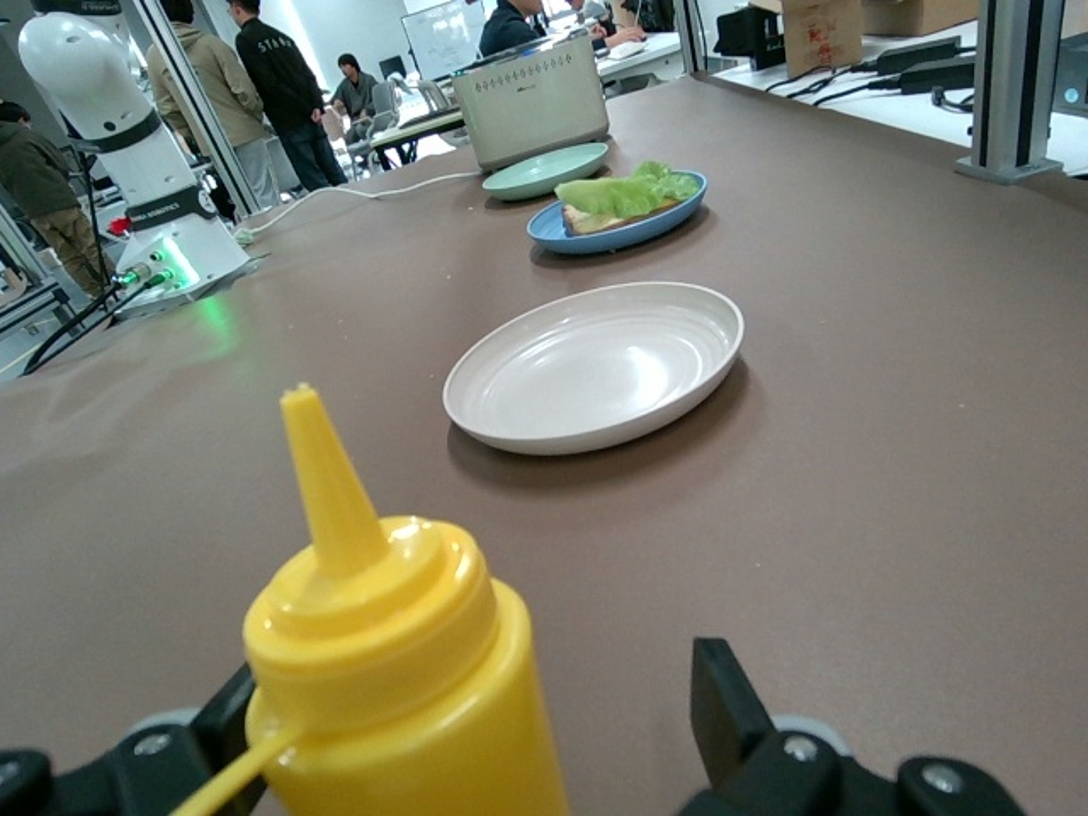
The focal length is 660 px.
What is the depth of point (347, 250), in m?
1.009
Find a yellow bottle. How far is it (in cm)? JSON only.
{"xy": [391, 650], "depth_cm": 10.4}
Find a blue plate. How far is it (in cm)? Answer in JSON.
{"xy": [651, 228], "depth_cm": 63.2}
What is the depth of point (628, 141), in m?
1.103
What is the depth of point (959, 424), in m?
0.311
